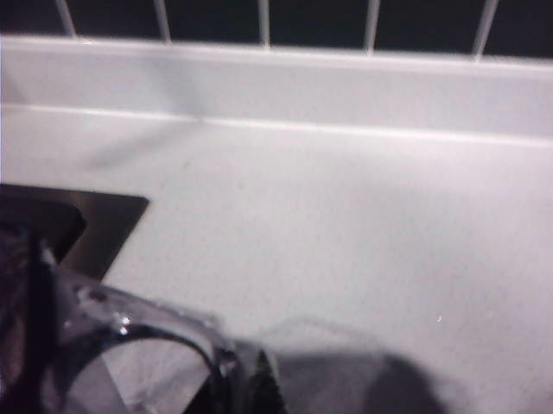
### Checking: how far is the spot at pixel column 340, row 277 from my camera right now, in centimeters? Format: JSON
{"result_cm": 20.4}

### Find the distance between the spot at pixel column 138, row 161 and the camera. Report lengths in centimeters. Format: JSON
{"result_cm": 28.3}

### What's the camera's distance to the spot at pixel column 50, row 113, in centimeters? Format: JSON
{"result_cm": 33.5}

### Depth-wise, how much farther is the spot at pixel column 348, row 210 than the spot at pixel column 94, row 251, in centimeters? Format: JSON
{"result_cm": 3.5}

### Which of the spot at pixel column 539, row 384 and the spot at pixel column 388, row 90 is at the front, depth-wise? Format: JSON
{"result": "spot at pixel column 539, row 384"}

